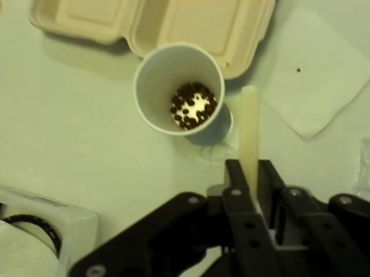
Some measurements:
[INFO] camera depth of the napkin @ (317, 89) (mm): 374
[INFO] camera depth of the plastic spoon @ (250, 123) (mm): 166
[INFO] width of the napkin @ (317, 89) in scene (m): 0.12
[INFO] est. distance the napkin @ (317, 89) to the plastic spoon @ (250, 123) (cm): 25
